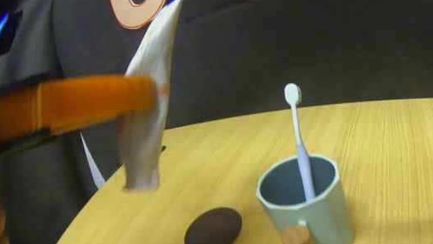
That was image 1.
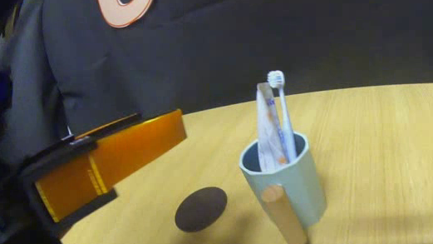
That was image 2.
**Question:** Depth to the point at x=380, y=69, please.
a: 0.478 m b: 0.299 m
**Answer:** a

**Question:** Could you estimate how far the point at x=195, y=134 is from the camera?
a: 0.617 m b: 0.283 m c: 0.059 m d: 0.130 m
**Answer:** a

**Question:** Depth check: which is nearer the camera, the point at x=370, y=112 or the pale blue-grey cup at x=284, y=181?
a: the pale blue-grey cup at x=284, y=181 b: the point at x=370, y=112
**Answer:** a

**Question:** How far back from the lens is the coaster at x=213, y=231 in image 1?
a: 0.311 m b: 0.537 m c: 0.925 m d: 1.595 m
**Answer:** a

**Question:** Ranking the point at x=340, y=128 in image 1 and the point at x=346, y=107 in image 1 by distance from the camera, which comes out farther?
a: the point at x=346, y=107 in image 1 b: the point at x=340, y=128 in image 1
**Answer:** a

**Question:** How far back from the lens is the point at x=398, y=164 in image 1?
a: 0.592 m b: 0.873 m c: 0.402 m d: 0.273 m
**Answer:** d

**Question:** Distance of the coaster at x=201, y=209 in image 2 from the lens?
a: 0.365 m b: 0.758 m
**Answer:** a

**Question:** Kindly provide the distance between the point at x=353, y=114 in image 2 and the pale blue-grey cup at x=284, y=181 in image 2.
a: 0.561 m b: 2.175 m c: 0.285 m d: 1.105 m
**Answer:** c

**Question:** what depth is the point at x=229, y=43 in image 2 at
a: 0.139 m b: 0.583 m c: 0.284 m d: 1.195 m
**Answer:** b

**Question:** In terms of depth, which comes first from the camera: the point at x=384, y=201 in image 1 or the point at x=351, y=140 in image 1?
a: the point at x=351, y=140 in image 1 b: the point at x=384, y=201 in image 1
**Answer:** b

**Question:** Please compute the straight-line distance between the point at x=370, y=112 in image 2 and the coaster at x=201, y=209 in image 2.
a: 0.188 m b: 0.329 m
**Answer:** b

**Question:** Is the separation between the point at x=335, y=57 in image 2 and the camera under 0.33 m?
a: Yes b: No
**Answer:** b

